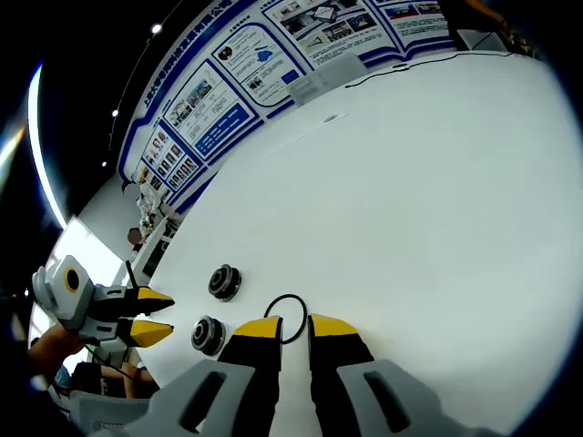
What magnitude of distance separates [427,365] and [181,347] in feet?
0.909

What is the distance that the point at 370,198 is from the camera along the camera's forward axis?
0.571ft

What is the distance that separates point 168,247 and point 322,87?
1042 millimetres

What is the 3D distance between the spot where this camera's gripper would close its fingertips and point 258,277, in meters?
0.085

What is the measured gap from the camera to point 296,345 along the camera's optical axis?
0.396ft

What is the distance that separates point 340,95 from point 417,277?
0.740m

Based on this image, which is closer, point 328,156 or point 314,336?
point 314,336

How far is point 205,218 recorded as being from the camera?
50.1 cm

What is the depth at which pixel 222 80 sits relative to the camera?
1651 mm

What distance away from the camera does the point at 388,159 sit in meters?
0.194

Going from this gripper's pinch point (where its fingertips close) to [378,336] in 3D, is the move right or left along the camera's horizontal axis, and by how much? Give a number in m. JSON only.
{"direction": "right", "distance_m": 0.046}

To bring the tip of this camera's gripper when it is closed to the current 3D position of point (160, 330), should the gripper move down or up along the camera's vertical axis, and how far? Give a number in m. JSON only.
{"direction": "down", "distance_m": 0.044}

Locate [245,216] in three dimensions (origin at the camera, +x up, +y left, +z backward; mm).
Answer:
(16, 87, -328)

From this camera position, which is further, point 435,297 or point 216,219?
point 216,219

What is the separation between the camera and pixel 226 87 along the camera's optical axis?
1726mm

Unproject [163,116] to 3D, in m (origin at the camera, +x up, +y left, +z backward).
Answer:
(1.582, 1.919, -1.987)

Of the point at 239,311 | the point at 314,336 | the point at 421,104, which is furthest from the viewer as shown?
the point at 421,104

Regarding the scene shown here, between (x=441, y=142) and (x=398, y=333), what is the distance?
0.654 ft

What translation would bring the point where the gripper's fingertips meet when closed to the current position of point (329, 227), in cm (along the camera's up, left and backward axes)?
(6.0, -2.9, -5.9)

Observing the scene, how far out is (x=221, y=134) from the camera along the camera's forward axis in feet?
7.324

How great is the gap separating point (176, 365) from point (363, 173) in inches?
13.73

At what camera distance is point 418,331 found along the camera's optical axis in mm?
80

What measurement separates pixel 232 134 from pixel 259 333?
260.7 centimetres

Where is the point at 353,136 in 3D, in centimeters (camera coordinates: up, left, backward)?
(15.0, -9.8, -28.8)

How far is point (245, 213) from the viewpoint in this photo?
0.338 metres

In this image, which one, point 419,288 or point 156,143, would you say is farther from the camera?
point 156,143

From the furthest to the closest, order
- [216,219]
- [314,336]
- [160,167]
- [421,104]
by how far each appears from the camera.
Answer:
[160,167]
[216,219]
[421,104]
[314,336]
